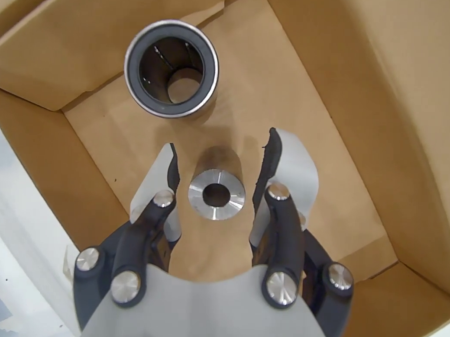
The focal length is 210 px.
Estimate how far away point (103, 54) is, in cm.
15.0
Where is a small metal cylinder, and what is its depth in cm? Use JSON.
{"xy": [170, 63], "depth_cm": 15.1}
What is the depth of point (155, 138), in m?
0.18
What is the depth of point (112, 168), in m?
0.19
